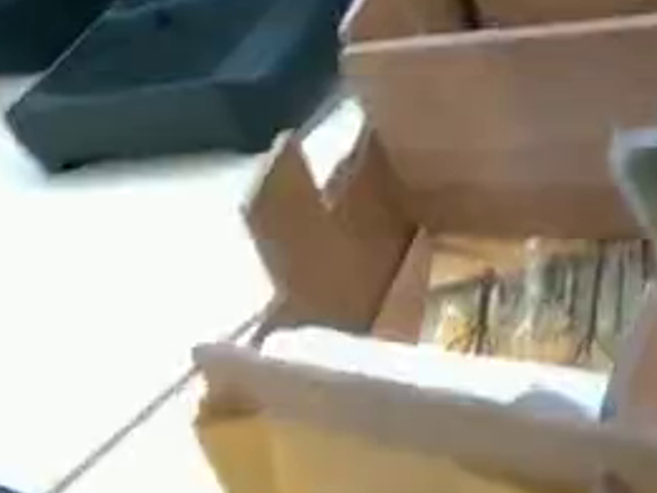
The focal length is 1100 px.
1. Determine whether point (237, 129) is positioned farther from the camera than point (383, 298). Answer yes or no.
yes
2. Which would the camera see as farther away: point (544, 441) or point (290, 421)?
point (290, 421)
3. which one is more distant point (449, 290) or point (580, 365)
point (449, 290)
4. Work out how far point (280, 215) is from the camera's viewpoint. Report lengths in metres. No need to be exact.
0.25
5. Distance, point (280, 215) to point (237, 129)? Report lengths in metres. No need to be exact.
0.25
6. What distance separates point (383, 298) from point (449, 290)? Report lengths in metres. No need to be exact.
0.02
7. How far would I have to move to get from point (544, 441) to point (290, 421) in a straight line? Report lengths in metres. No need to be exact.
0.06
